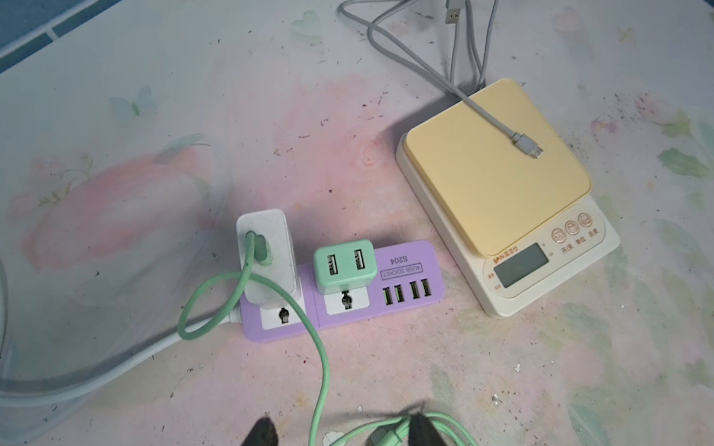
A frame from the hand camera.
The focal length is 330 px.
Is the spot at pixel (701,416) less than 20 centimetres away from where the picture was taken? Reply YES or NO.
NO.
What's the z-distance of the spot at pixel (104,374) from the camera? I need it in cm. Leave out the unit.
24.7
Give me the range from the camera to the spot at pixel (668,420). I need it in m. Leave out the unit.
0.281
